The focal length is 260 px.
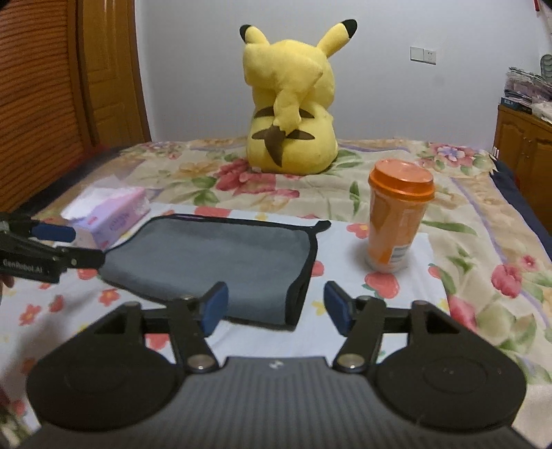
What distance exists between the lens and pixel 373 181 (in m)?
0.27

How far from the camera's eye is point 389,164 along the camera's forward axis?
27.7cm

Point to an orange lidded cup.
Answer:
[396,220]

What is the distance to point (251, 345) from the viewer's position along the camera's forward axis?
0.788 feet

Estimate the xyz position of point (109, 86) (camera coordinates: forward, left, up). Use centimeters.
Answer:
(127.4, 115.9, 96.3)

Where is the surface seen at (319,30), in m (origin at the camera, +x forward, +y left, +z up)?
(1.165, -0.247, 1.157)

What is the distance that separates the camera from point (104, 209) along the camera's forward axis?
38.2 cm

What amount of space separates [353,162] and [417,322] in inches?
26.40

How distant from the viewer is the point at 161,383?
0.04 m

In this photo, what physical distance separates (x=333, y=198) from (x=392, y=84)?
47.87 inches

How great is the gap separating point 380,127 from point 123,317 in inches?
65.04

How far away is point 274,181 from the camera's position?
605 mm

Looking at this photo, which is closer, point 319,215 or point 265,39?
point 319,215

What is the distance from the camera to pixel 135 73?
1439 mm

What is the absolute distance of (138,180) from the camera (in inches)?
26.68

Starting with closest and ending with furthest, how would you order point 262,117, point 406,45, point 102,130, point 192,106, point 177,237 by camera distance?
point 177,237
point 262,117
point 406,45
point 102,130
point 192,106

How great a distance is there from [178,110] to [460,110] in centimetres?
194.6

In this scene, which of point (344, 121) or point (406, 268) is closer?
point (406, 268)
